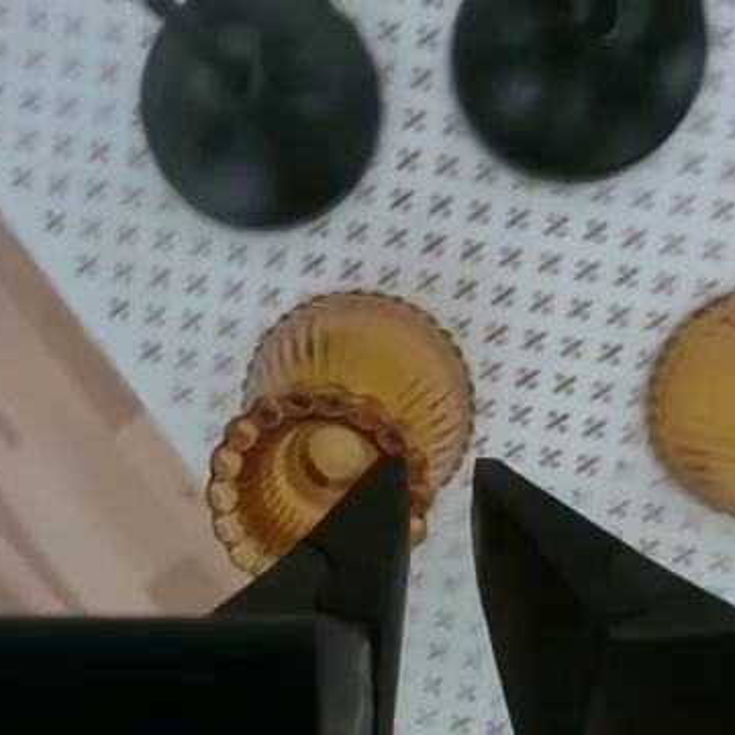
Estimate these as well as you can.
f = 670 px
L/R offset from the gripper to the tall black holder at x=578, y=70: 3.4 cm right
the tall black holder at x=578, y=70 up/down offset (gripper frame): 6.7 cm up
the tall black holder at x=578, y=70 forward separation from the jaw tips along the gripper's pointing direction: 6.7 cm
